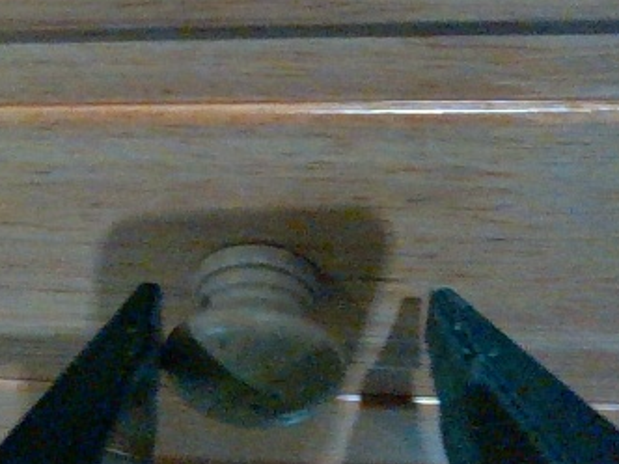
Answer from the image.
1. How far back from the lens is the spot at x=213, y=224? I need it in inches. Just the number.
3.9
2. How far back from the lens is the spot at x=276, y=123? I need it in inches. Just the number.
3.4
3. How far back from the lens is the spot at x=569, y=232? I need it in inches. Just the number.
3.9
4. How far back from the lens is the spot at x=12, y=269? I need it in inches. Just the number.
4.2
